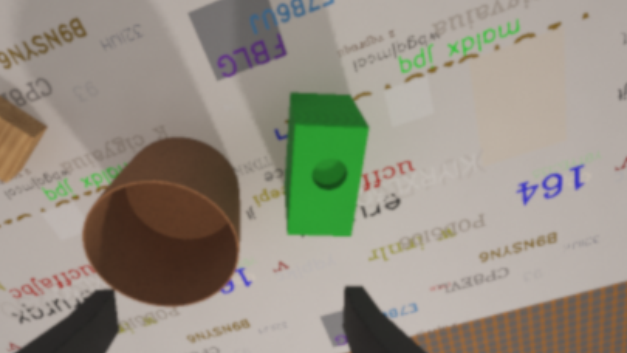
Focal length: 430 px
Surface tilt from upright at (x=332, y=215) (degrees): 90
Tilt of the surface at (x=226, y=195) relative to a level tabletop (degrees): 87
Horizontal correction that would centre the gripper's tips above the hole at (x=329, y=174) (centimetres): 4.6
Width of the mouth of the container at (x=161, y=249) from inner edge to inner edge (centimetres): 8.1
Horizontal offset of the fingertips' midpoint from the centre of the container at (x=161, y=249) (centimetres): 5.2
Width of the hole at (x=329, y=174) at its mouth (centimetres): 1.8
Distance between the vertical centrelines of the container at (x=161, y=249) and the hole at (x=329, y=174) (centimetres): 9.7
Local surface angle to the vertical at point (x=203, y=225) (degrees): 90
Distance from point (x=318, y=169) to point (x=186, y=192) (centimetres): 10.0
